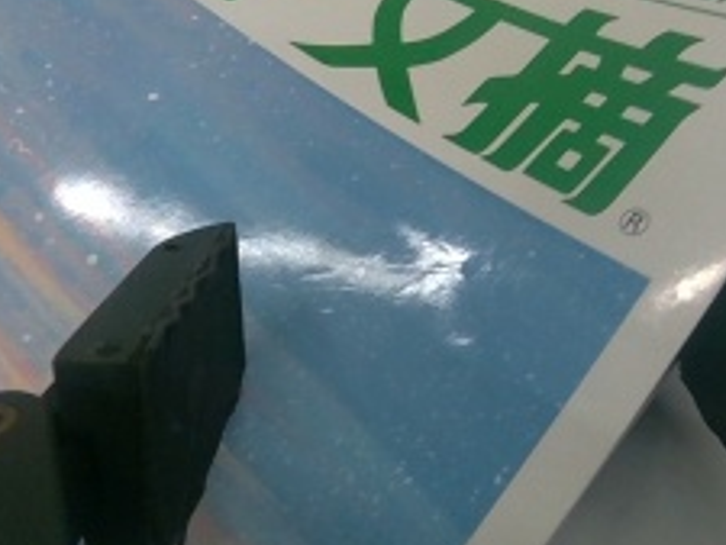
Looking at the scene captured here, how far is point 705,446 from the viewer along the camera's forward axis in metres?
0.108

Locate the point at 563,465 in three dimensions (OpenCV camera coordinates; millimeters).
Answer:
(26, 25, 92)

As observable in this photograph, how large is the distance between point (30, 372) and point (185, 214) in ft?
0.113

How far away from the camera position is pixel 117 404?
6.7 centimetres

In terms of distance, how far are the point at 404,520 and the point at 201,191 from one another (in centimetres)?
6.4

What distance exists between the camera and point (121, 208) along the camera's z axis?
0.125 m

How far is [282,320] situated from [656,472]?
0.204 feet

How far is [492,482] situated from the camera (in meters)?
0.094

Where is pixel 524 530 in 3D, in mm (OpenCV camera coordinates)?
(21, 33, 91)

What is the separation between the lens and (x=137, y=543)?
70 mm

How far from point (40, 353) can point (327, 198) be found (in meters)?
0.052

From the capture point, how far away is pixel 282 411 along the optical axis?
91mm

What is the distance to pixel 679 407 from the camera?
111mm

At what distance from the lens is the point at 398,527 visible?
9.5cm

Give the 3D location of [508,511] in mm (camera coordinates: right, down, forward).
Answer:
(19, 31, 92)

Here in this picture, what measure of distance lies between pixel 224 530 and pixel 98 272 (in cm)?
4.5

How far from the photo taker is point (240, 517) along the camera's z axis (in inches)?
3.90
